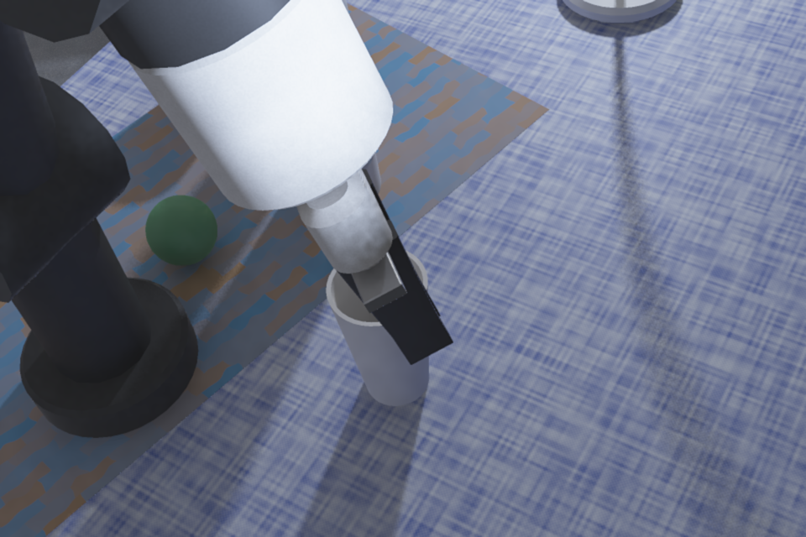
1. Assess if the point at (101, 258) is at a larger distance from the camera than the ball at (181, 230).
A: Yes B: No
B
2. what depth is the point at (90, 311) at
A: 0.684 metres B: 1.483 metres C: 3.215 metres
A
3. Could you estimate how far the point at (431, 251) is from the camera?
A: 1.477 metres B: 2.649 metres C: 0.459 metres D: 0.823 metres
D
